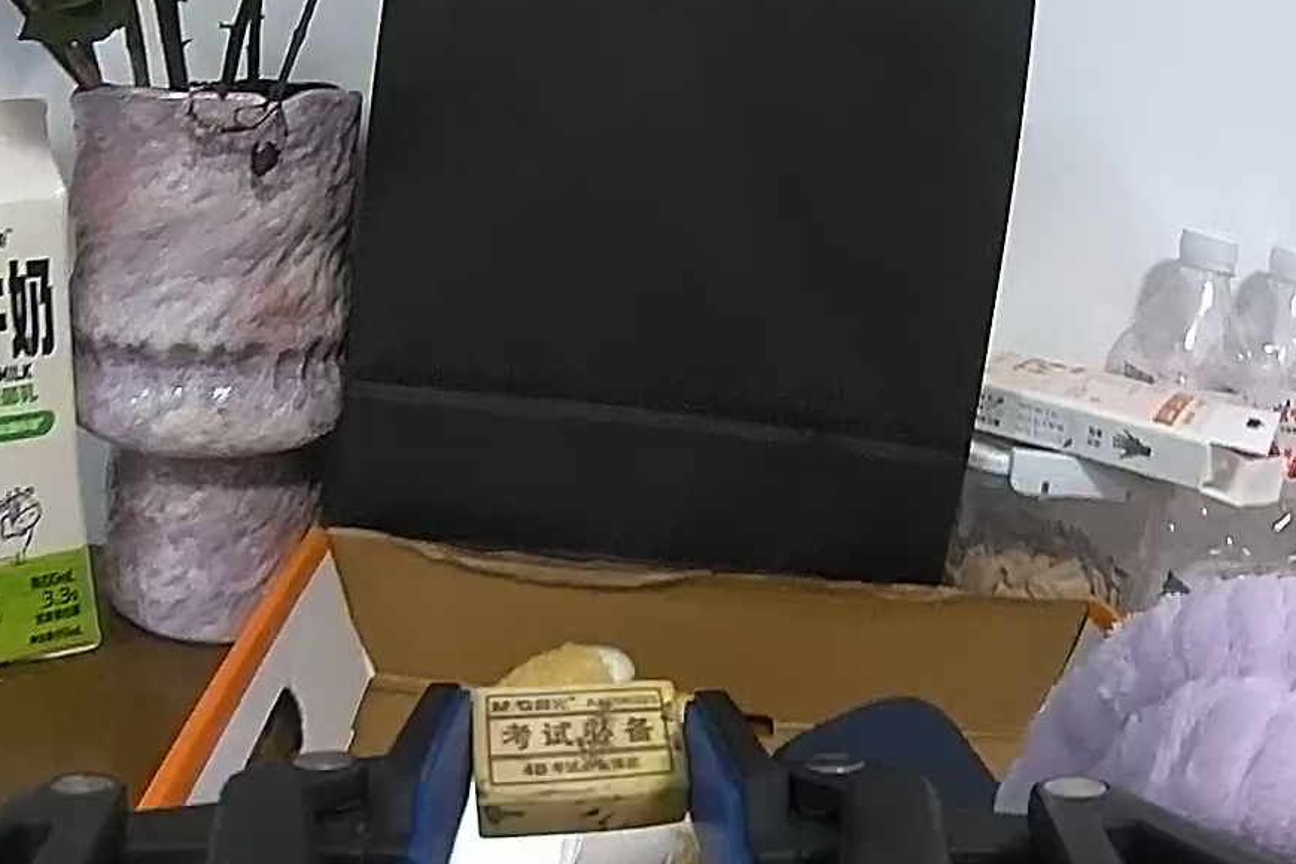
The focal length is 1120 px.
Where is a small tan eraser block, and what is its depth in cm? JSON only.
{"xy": [557, 761], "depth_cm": 13.8}
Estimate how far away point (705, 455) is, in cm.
44.2
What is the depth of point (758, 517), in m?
0.447
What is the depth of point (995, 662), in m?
0.440
